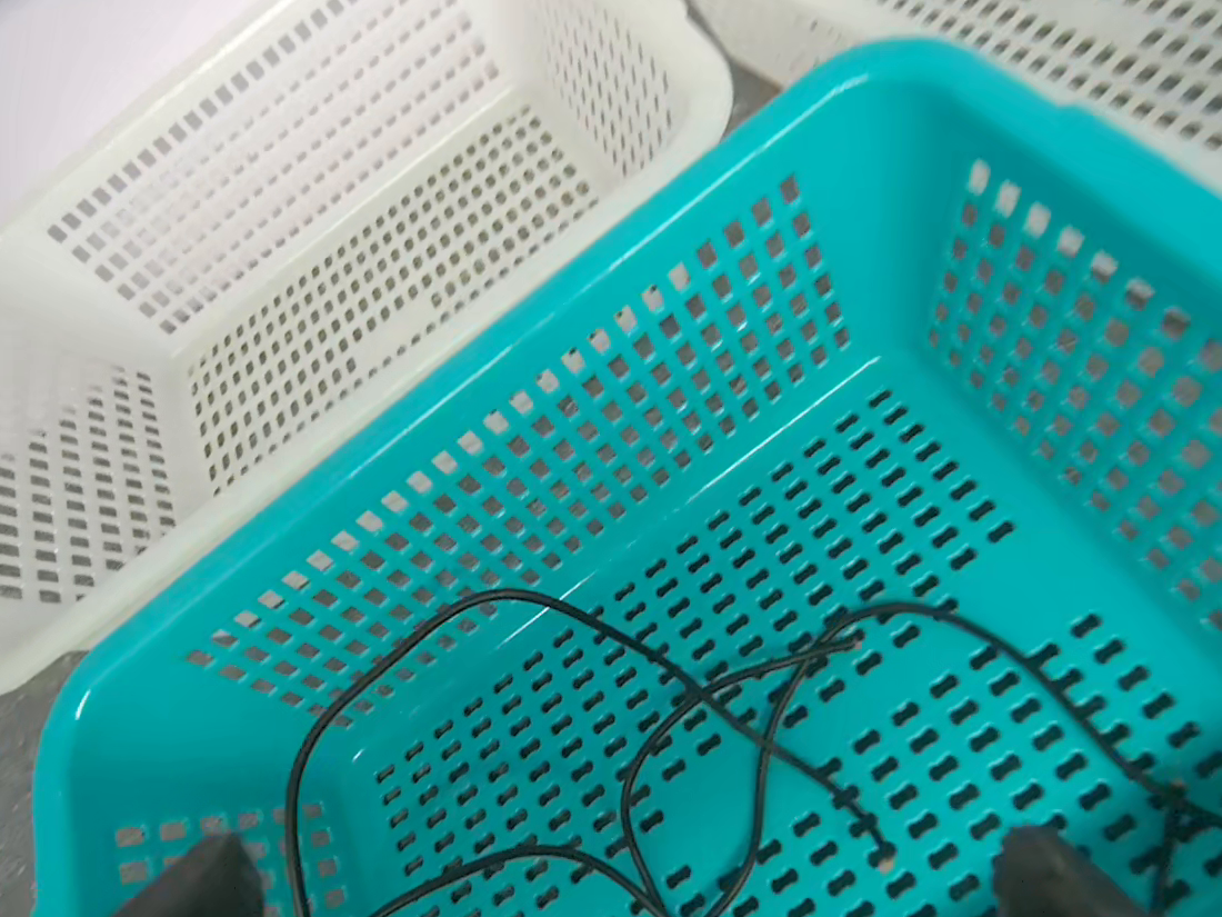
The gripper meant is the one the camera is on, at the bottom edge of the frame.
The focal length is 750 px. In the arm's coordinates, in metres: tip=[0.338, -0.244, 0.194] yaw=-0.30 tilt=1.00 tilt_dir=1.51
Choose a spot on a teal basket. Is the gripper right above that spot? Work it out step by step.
Teal basket: at (940, 358)
Going straight down, the gripper lands at: (791, 883)
Gap right in the picture ≈ 0.075 m
Gap up in the picture ≈ 0.155 m
Picture right, in the arm's axes = (cos(yaw), sin(yaw)) = (cos(-0.30), sin(-0.30)) = (0.955, -0.296)
Picture up, in the arm's axes = (-sin(yaw), cos(yaw)) = (0.296, 0.955)
Move = gap right × picture right + gap up × picture up = 0.075 × (0.955, -0.296) + 0.155 × (0.296, 0.955) = (0.118, 0.126) m
Goal = tip + move = (0.338, -0.244) + (0.118, 0.126) = (0.456, -0.118) m
Length of the move = √(0.118² + 0.126²) = 0.173 m
Lined up (within 0.02 m)? 0.173 ≥ 0.02, so no
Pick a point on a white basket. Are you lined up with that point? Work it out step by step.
White basket: at (407, 140)
Going straight down, the gripper lands at: (791, 883)
Gap right in the picture ≈ -0.175 m
Gap up in the picture ≈ 0.360 m
Picture right, in the arm's axes = (cos(yaw), sin(yaw)) = (cos(-0.30), sin(-0.30)) = (0.955, -0.296)
Picture up, in the arm's axes = (-sin(yaw), cos(yaw)) = (0.296, 0.955)
Move = gap right × picture right + gap up × picture up = -0.175 × (0.955, -0.296) + 0.360 × (0.296, 0.955) = (-0.061, 0.396) m
Goal = tip + move = (0.338, -0.244) + (-0.061, 0.396) = (0.277, 0.152) m
Length of the move = √((-0.061)² + 0.396²) = 0.401 m
Lined up (within 0.02 m)? 0.401 ≥ 0.02, so no
